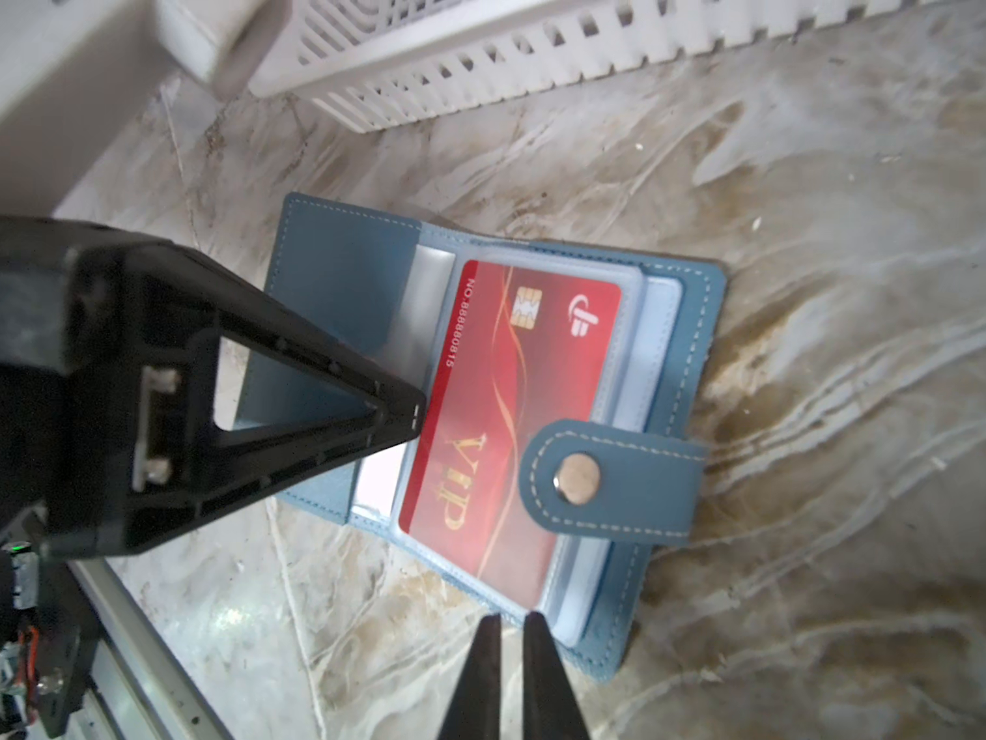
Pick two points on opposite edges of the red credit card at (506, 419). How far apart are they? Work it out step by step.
True size ~ 8.6 cm
Edge pixels: (468, 572), (544, 271)
Apparent size = sqrt((544 - 468)**2 + (572 - 271)**2) = 310 px
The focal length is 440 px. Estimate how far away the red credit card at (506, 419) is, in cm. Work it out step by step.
Depth = focal length * true size / apparent size = 440 * 8.6 / 310 = 12.2 cm
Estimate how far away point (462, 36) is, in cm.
11.2
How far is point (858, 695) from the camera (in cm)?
9.1
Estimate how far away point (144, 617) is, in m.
0.243
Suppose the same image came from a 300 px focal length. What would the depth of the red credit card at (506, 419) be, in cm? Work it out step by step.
Depth = focal length * true size / apparent size = 300 * 8.6 / 310 = 8.3 cm
